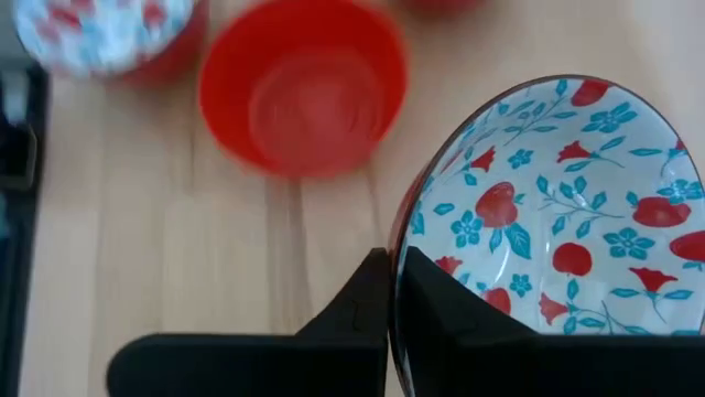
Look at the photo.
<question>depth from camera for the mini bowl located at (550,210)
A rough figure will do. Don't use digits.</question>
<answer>fifteen centimetres</answer>
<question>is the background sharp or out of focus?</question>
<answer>out of focus</answer>
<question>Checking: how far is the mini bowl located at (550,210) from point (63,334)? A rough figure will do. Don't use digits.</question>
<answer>twenty-eight centimetres</answer>
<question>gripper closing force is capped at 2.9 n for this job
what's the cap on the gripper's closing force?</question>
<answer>2.9 n</answer>
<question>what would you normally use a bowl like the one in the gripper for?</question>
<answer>holding or serving food</answer>
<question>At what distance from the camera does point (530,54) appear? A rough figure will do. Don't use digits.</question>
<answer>twenty-four centimetres</answer>
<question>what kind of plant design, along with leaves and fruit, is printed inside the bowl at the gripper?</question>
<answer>flowers</answer>
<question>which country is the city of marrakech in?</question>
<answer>marrakech is in morocco.</answer>
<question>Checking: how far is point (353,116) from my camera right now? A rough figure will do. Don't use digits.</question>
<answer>twenty-three centimetres</answer>
